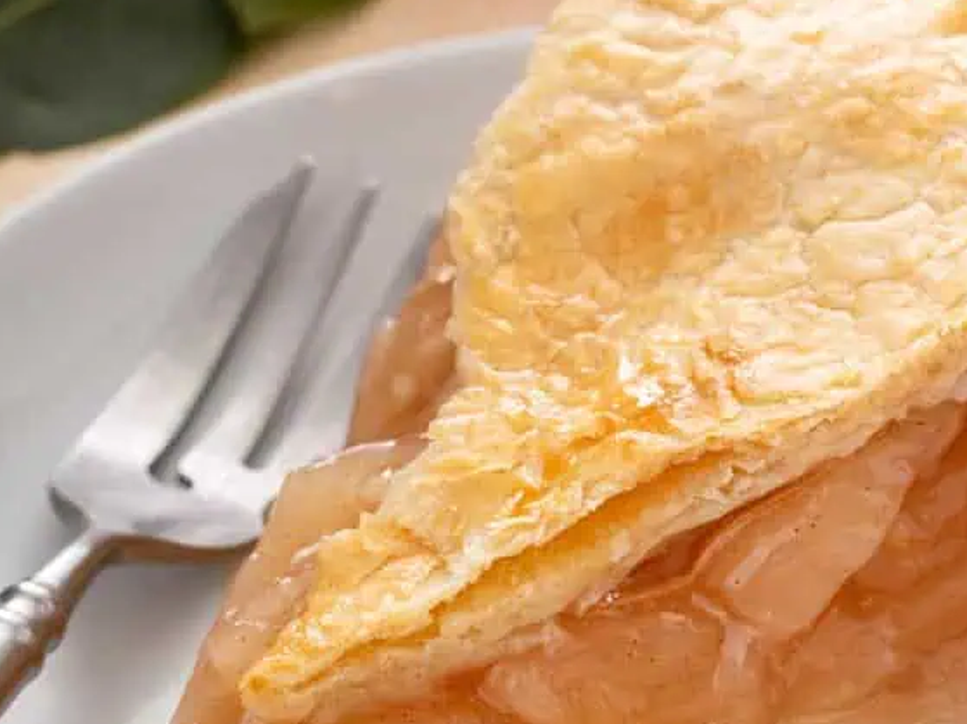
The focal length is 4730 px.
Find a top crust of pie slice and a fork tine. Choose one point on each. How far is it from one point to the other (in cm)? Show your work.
Top crust of pie slice: at (834, 204), depth ~ 40.6 cm
Fork tine: at (198, 330), depth ~ 44.4 cm
Offset in the image plane ~ 6.0 cm
Depth offset = 44.4 - 40.6 = 3.8 cm
Distance = sqrt(offset in the image plane**2 + depth offset**2) = sqrt(6.0**2 + 3.8**2) = 7.1 cm
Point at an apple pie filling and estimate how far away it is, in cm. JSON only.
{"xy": [701, 690], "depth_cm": 39.8}
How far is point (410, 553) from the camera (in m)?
0.39
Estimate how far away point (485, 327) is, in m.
0.41
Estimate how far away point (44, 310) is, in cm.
44.8
